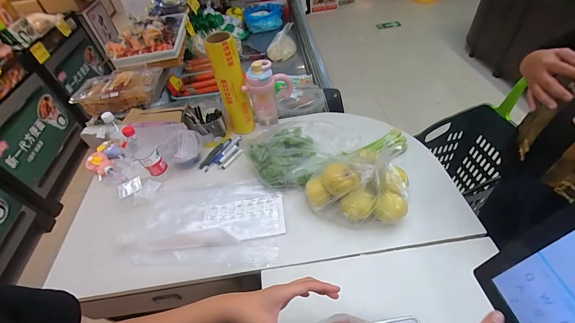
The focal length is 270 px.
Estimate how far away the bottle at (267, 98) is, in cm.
98.8
